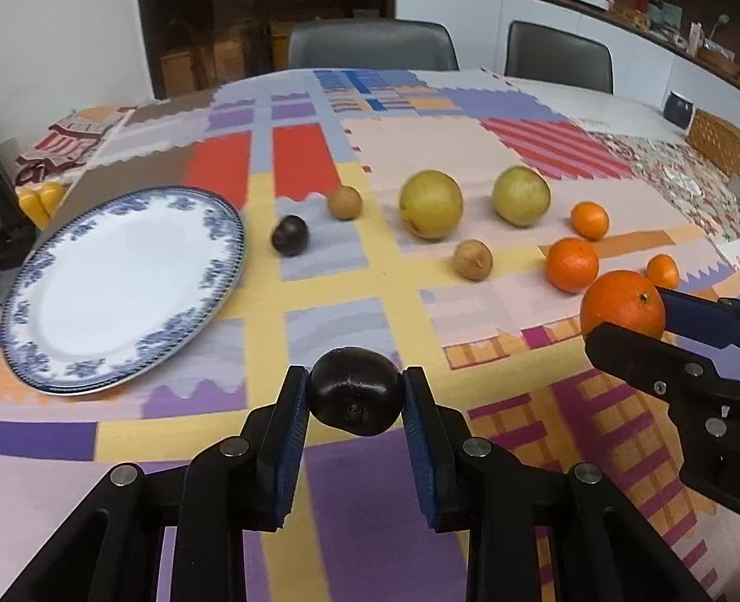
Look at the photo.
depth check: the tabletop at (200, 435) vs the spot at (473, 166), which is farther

The spot at (473, 166).

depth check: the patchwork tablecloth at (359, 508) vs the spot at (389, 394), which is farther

The patchwork tablecloth at (359, 508).

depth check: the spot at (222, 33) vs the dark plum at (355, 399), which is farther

The spot at (222, 33).

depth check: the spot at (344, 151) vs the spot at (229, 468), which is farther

The spot at (344, 151).

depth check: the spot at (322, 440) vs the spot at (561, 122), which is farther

The spot at (561, 122).

